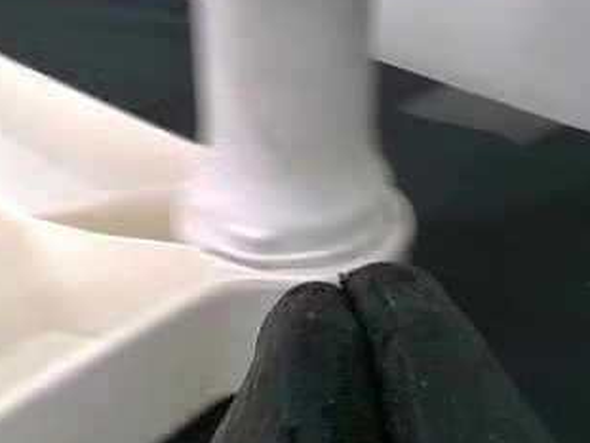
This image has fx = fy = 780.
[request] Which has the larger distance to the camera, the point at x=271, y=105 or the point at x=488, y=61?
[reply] The point at x=488, y=61.
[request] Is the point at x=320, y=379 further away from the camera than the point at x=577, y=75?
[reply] No.
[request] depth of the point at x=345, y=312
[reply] Approx. 84 millimeters.
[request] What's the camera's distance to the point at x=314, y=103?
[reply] Approx. 193 millimeters.
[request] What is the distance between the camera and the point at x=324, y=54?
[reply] Approx. 184 millimeters.
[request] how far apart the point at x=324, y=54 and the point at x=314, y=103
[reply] Approx. 13 millimeters.
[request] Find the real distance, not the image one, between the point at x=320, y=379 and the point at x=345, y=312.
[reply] Approx. 16 millimeters.
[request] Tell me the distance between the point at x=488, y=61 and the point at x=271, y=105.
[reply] Approx. 260 millimeters.
